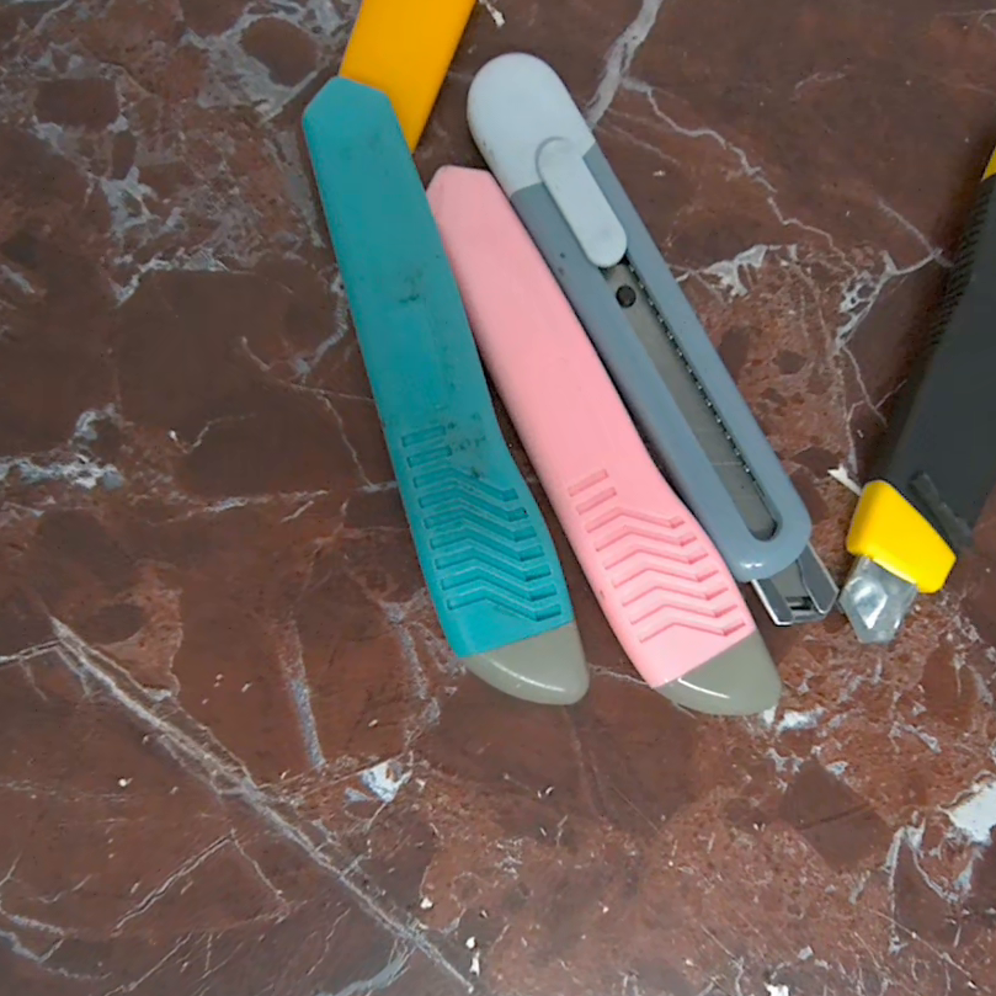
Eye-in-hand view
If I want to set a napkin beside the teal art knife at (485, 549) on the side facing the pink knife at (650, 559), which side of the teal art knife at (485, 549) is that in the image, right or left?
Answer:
right
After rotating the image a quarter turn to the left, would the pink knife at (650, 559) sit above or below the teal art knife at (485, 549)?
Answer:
above
